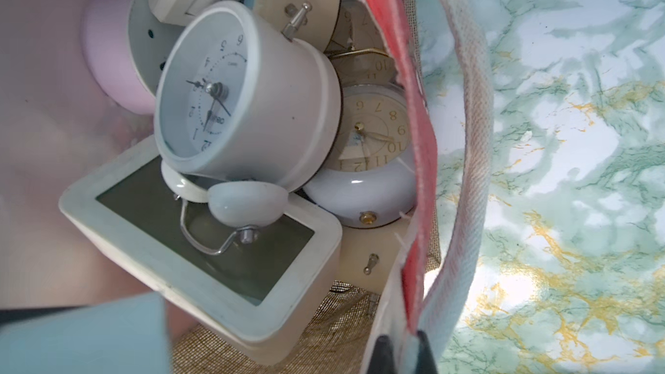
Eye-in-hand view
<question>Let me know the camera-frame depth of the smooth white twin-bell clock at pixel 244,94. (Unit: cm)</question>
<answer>The smooth white twin-bell clock at pixel 244,94 sits 13.7 cm from the camera.</answer>
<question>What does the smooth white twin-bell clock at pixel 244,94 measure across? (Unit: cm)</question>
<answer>The width of the smooth white twin-bell clock at pixel 244,94 is 9.1 cm.</answer>
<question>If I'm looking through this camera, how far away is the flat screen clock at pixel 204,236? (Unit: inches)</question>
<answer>The range from the camera to the flat screen clock at pixel 204,236 is 6.6 in.</answer>
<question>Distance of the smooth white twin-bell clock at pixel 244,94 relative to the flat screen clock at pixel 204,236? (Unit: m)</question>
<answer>Taking depth into account, the flat screen clock at pixel 204,236 and the smooth white twin-bell clock at pixel 244,94 are 0.076 m apart.</answer>
